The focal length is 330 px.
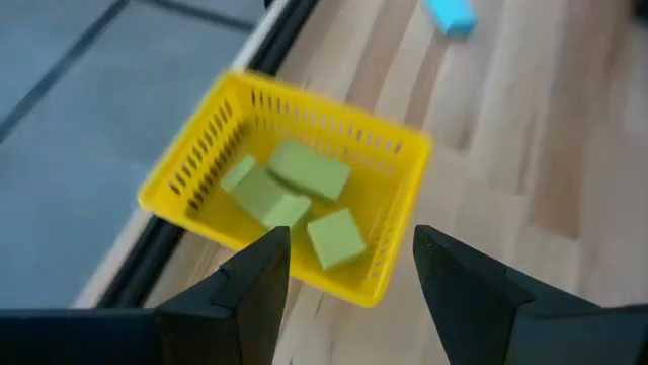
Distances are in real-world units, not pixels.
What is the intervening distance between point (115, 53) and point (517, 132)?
136.3 centimetres

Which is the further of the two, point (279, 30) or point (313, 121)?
point (279, 30)

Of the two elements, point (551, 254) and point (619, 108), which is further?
point (619, 108)

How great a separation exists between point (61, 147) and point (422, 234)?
49.67 inches

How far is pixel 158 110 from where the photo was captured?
1069 mm

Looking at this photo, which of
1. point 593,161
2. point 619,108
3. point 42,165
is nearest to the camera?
point 593,161

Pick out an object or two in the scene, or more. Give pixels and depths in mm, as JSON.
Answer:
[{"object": "yellow bin", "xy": [390, 152], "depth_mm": 235}]

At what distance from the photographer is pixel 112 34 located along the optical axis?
3.995 ft

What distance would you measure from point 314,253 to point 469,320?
6.35 inches

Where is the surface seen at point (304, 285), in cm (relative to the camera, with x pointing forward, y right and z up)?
(23.0, -1.5, -7.0)

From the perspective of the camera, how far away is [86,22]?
124.6 cm

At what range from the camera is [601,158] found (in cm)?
26.7

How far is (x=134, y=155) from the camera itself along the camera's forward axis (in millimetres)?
998

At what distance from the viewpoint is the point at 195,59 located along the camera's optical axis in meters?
1.158

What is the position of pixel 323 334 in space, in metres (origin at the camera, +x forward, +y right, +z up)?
(0.217, -0.002, -0.098)

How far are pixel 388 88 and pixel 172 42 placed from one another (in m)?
1.177

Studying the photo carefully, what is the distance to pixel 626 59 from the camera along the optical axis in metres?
0.310

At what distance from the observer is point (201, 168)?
0.236 meters
